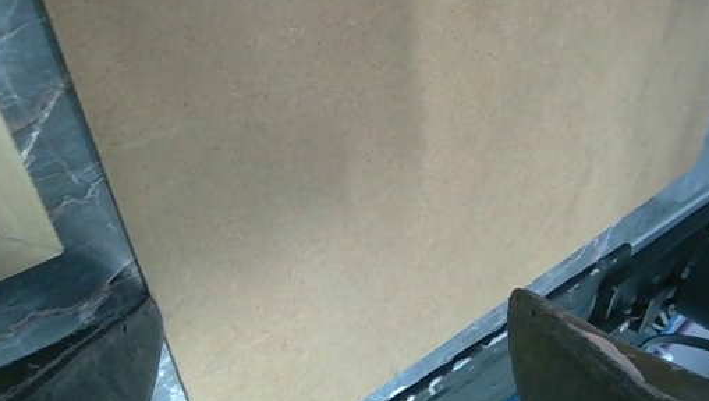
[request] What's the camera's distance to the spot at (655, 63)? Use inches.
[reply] The camera sees the spot at (655, 63) at a depth of 10.2 in.
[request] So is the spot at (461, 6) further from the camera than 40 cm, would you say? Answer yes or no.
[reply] no
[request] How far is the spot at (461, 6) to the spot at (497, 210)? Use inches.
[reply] The 3D distance between the spot at (461, 6) and the spot at (497, 210) comes to 3.4 in.
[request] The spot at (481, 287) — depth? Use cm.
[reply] The camera is separated from the spot at (481, 287) by 25.1 cm.
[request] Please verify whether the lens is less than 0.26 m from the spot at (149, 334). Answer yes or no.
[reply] yes
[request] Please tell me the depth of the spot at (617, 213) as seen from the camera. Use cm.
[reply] In camera coordinates, the spot at (617, 213) has a depth of 30.6 cm.
